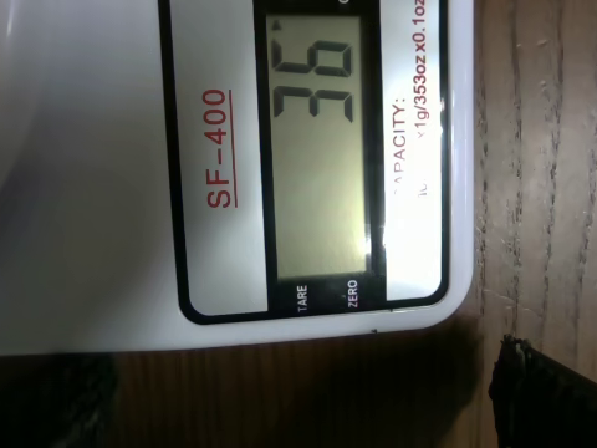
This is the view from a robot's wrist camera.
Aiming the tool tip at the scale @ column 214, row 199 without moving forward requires 1.8 cm to the left and 4.0 cm up.
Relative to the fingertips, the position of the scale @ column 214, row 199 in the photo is higher.
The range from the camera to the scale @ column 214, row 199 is 8.3 cm.
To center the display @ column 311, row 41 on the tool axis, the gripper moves 0.2 cm to the right and 7.0 cm up.
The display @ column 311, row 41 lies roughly 7.3 cm from the fingertips.
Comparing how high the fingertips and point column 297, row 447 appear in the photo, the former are higher.
